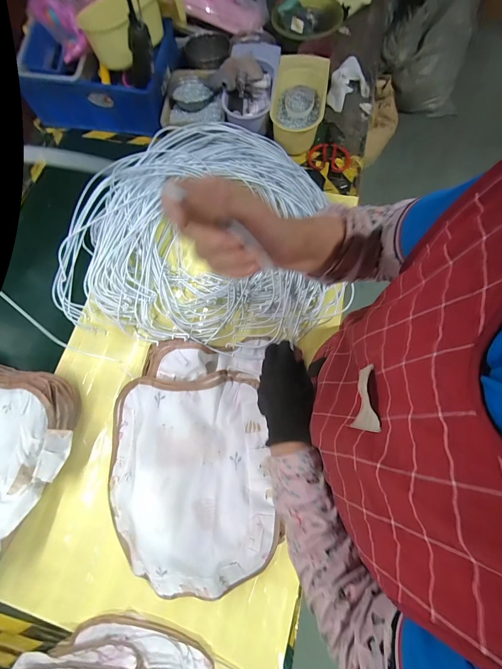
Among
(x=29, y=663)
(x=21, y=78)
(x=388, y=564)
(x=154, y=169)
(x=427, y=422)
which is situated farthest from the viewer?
(x=21, y=78)

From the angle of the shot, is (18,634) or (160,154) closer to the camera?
(18,634)

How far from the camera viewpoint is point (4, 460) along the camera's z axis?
530 millimetres

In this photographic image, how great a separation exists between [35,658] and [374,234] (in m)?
0.862

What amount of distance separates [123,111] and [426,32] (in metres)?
1.761

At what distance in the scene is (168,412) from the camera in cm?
56.4

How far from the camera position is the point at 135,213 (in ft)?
2.329

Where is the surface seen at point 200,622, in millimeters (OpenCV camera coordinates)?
(-92, 527, 524)

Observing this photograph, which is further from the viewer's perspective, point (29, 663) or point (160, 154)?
point (160, 154)

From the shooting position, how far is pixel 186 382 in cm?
58.8

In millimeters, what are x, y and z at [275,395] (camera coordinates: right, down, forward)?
(32, 78, 365)

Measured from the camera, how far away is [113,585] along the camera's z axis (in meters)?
0.538

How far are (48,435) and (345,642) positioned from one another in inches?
21.62

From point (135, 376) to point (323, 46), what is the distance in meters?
1.172

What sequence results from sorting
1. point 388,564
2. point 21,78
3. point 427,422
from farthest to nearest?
point 21,78 → point 388,564 → point 427,422

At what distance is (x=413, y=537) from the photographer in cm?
20.4

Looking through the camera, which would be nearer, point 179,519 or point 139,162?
point 179,519

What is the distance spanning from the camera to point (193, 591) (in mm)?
491

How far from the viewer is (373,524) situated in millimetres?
240

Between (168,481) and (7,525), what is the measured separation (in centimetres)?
27.9

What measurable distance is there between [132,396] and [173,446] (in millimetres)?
142

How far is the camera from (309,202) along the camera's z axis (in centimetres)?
67.4

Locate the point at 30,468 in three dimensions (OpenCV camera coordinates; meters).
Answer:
(-0.409, 0.249, 0.532)
